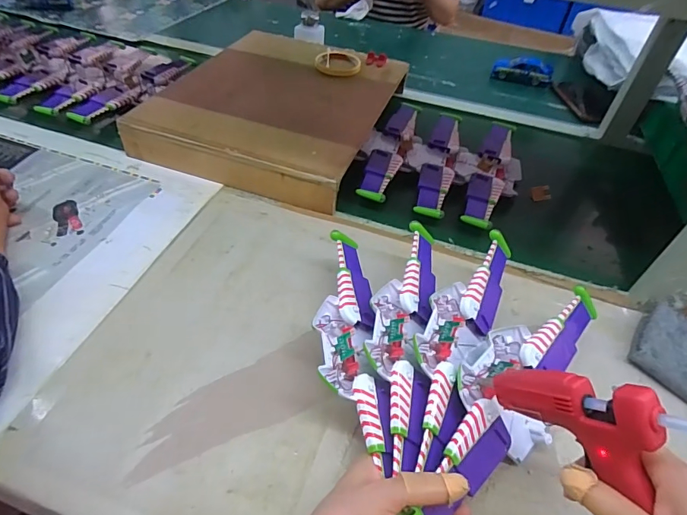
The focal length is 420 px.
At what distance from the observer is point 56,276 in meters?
0.507

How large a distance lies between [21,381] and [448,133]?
0.704 metres

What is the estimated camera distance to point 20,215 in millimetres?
570

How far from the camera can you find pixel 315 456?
0.386 meters

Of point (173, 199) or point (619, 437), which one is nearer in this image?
point (619, 437)

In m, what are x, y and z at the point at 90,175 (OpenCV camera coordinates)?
(-0.387, -0.125, 0.641)

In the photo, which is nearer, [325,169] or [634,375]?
[634,375]

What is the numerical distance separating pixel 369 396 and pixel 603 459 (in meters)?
0.174

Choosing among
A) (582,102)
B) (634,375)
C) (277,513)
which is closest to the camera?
(277,513)

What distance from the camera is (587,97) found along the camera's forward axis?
3.208 ft

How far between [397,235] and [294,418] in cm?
28.5

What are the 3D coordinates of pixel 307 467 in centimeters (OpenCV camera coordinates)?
(-3.3, 18.8, 37.9)

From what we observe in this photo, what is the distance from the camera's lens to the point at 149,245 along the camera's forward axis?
1.806 feet

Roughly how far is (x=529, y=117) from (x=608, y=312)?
0.495 meters

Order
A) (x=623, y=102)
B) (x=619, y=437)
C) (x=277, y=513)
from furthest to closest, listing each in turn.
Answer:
(x=623, y=102)
(x=277, y=513)
(x=619, y=437)

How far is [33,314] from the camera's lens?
0.462 meters

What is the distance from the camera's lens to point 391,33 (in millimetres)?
1190

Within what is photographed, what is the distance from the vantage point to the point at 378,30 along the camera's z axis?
1.208 m

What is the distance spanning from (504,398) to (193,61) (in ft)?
2.909

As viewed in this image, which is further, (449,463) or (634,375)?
(634,375)

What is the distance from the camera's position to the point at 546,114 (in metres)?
0.900

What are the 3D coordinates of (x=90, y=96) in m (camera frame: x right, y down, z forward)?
(-0.462, -0.295, 0.768)

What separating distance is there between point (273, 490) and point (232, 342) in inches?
6.09
